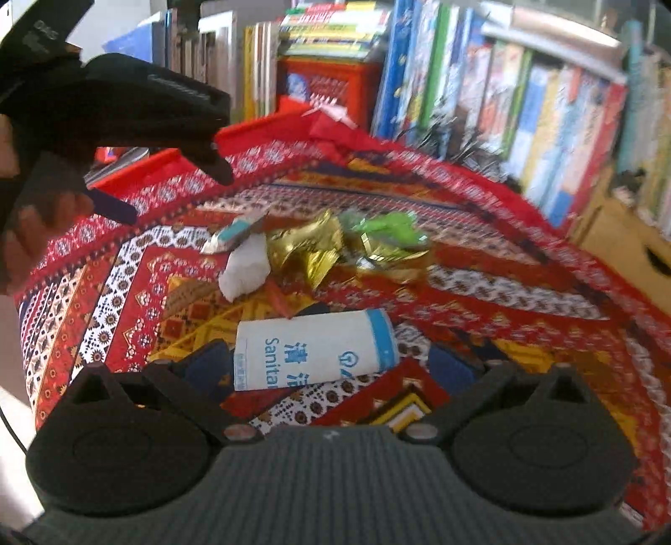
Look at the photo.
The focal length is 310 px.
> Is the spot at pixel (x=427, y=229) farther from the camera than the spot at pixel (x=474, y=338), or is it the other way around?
the spot at pixel (x=427, y=229)
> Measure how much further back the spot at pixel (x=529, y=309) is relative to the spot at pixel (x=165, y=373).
7.2 in
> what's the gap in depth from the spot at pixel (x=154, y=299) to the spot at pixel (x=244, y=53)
8.0 in
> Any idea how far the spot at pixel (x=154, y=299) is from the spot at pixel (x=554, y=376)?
11.6 in
